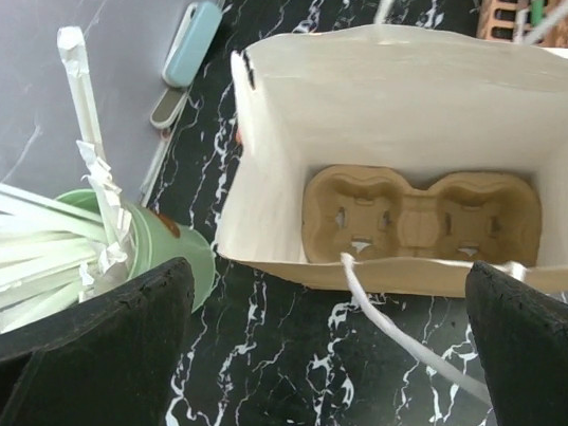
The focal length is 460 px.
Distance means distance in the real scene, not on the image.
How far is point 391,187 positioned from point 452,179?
0.055 m

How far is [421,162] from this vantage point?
0.395 metres

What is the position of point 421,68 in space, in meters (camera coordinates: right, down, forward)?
(0.082, -0.086, 0.263)

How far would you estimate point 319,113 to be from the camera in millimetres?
329

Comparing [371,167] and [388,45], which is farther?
[371,167]

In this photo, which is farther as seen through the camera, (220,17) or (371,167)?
(220,17)

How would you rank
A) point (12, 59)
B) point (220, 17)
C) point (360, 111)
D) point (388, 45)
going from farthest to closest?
point (220, 17), point (12, 59), point (360, 111), point (388, 45)

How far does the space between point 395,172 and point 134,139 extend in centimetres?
31.6

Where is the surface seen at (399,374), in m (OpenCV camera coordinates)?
(0.114, 0.160, 0.441)

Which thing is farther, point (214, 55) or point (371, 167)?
point (214, 55)

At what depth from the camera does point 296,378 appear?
46.4 centimetres

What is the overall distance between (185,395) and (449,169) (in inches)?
13.84

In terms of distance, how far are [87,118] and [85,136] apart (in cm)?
1.4

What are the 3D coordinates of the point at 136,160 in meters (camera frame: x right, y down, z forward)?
(-0.174, -0.063, 0.570)

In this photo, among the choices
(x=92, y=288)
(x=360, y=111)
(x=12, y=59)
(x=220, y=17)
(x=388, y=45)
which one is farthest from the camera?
(x=220, y=17)

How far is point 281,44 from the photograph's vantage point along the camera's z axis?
251 mm

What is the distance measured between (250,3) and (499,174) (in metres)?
0.376

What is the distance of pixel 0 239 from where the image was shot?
1.145 feet

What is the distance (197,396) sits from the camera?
0.485m

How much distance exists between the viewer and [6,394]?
71 mm

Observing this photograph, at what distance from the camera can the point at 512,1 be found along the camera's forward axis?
1.616 ft

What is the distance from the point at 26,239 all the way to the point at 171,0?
0.331 metres

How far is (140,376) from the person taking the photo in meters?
0.115
